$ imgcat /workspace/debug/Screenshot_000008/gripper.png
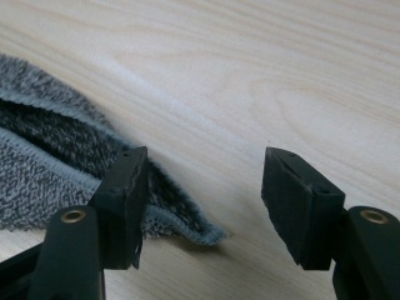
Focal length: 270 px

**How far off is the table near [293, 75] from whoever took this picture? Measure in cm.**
The table near [293, 75] sits about 14.2 cm away.

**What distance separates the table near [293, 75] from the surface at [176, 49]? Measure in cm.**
The distance is about 6.3 cm.

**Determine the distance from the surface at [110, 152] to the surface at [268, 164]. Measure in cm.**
Roughly 5.7 cm.

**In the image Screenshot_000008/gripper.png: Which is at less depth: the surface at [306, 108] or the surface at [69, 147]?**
The surface at [69, 147], it seems.

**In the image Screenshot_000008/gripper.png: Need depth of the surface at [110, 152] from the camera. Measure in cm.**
Estimated at 10.1 cm.

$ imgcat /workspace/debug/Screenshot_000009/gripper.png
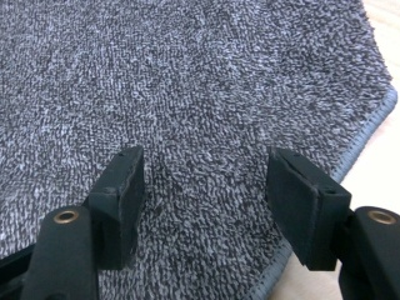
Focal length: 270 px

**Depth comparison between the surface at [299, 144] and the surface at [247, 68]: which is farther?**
The surface at [247, 68] is farther.

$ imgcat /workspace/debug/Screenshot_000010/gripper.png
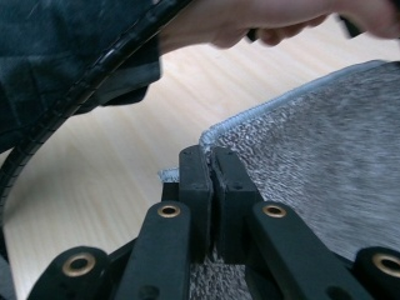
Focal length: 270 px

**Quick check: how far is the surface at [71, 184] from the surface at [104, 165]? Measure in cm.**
Best guess: 3.3 cm.

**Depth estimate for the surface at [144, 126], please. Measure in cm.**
Close to 29.1 cm.

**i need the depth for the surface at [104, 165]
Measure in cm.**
It's roughly 25.3 cm from the lens.

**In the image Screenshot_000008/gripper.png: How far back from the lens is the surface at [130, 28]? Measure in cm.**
It's 15.4 cm away.

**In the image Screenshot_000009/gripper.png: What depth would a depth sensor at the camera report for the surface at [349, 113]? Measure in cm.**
About 10.5 cm.

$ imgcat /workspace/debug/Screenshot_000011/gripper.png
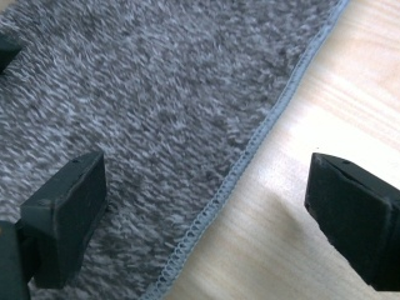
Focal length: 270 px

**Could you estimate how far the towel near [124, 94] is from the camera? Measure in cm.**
Approximately 10.7 cm.

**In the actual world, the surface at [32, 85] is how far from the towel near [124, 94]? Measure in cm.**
About 3.8 cm, straight-line.

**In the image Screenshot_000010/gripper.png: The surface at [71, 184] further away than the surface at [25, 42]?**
yes

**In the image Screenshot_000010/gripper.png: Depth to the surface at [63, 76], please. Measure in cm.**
14.3 cm.

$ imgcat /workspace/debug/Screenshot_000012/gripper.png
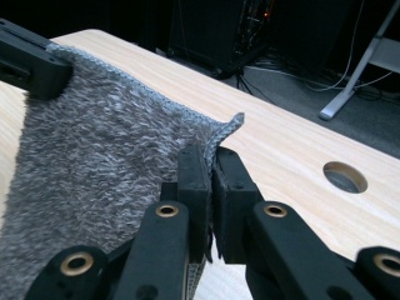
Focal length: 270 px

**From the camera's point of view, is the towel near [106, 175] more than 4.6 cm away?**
yes

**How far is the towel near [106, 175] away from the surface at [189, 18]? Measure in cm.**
That's roughly 174.1 cm.

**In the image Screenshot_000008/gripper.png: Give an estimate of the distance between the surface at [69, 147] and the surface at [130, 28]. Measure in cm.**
~8.8 cm

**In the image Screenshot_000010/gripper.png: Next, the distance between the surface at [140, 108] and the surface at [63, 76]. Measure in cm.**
They're about 16.9 cm apart.

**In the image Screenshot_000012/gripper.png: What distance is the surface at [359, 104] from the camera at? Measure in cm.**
180.4 cm or so.

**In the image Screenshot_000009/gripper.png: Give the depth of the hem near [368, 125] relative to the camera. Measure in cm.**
10.5 cm from the camera.

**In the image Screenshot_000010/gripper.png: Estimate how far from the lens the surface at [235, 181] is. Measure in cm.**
It's roughly 8.3 cm from the lens.

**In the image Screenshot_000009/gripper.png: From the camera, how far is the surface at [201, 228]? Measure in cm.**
The camera is 9.0 cm from the surface at [201, 228].

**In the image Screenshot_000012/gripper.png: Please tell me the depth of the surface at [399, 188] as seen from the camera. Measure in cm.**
The surface at [399, 188] sits about 32.8 cm away.

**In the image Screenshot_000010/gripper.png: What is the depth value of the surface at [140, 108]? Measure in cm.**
Depth: 31.1 cm.

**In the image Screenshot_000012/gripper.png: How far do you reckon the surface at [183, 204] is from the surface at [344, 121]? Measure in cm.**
About 177.1 cm apart.

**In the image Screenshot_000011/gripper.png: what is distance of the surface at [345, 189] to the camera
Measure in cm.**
7.5 cm.

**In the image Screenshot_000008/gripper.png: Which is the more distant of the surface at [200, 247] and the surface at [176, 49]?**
The surface at [176, 49].

